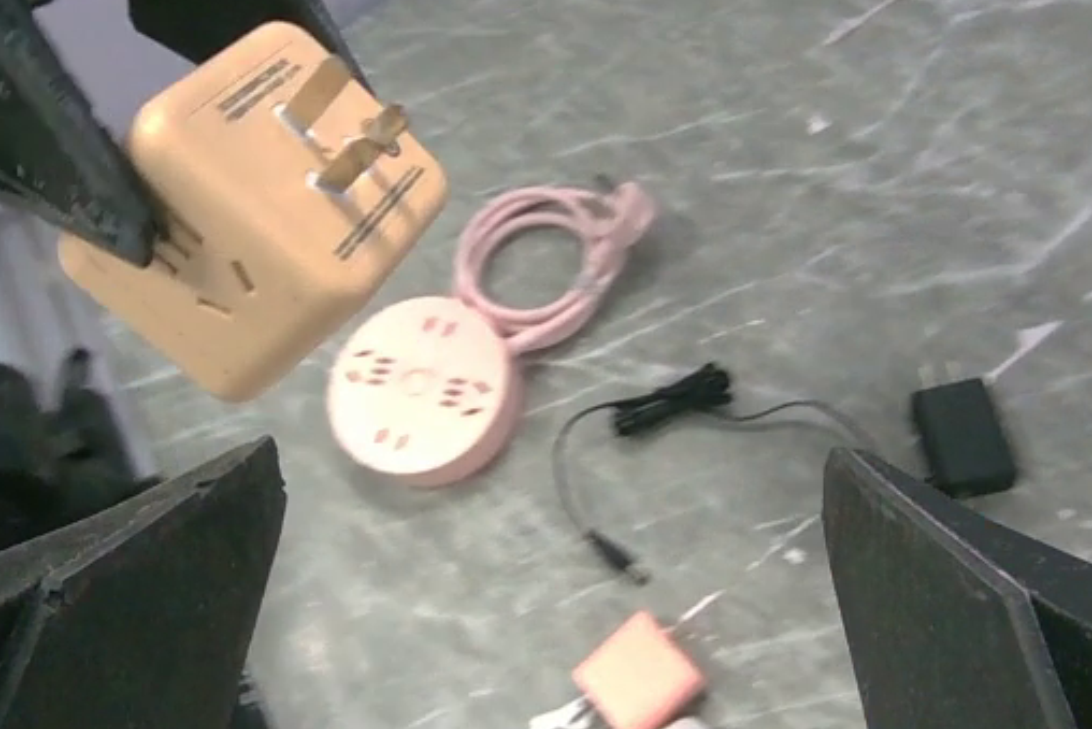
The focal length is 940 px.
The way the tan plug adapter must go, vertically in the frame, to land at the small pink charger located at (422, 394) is down.
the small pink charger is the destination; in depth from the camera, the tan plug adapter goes farther
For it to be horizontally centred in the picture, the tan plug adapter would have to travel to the right.
